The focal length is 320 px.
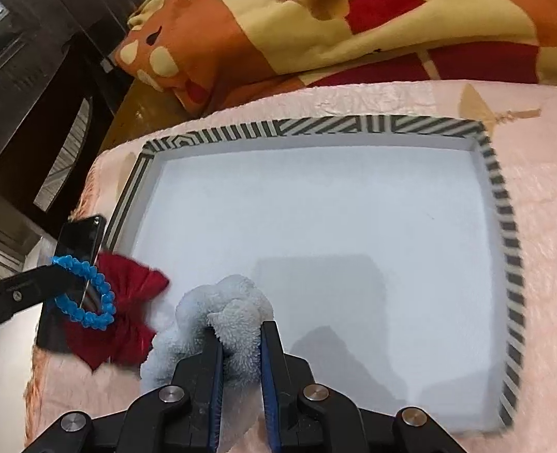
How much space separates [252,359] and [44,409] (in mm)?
291

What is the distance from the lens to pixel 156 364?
0.352ft

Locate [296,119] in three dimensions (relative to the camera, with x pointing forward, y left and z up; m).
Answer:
(0.263, -0.017, 0.092)

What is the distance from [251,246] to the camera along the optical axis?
0.838 ft

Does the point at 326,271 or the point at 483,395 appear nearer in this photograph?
the point at 483,395

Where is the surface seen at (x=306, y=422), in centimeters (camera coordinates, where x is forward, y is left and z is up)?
(6.6, -0.8, -4.7)

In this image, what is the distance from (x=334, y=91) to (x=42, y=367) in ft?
1.358

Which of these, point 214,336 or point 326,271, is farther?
point 326,271

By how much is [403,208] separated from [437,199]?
31mm

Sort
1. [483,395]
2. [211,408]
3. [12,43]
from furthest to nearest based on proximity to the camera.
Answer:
[12,43]
[483,395]
[211,408]

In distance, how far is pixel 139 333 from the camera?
22.9cm

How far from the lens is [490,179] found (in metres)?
0.205

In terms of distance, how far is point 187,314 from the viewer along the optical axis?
11.2cm

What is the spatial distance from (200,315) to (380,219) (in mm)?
169

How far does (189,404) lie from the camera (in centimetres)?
6.8

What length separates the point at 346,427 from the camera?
0.196 ft

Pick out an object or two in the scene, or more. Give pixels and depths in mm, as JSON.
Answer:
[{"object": "fluffy pale blue scrunchie", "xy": [216, 313], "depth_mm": 112}]

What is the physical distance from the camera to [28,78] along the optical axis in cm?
53.2
